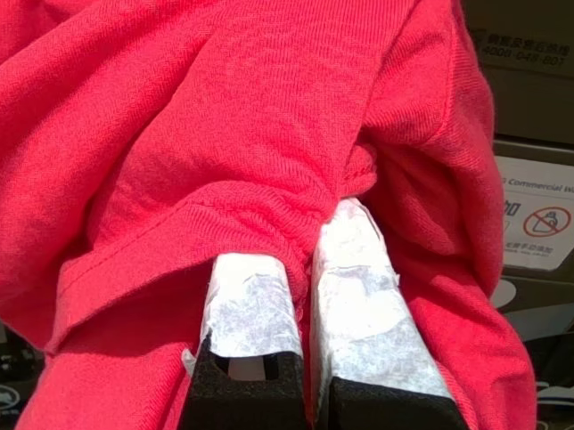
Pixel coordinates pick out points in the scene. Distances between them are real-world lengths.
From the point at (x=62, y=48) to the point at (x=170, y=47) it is 26 mm.
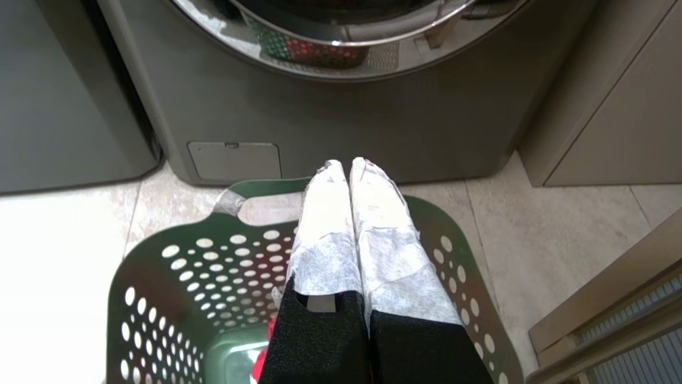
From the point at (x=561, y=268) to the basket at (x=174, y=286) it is 662 mm.
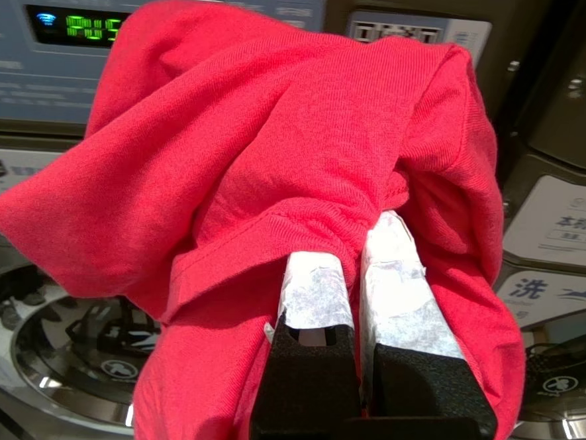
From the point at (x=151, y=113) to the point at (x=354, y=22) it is 195 mm.
